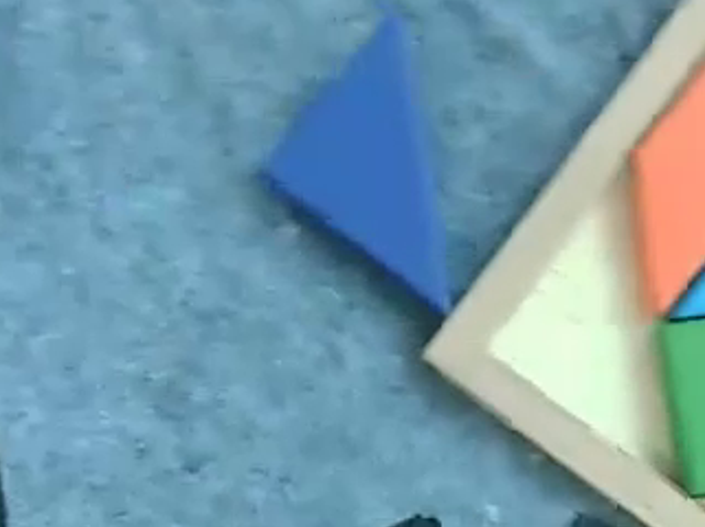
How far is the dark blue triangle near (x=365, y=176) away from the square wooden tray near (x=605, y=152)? I'd say 4.9cm.
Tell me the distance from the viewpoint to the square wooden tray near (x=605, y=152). Roughly 20.3cm from the viewpoint.
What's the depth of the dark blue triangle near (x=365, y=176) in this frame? 20.3cm from the camera.
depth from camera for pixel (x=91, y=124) Estimated at 21.9cm.
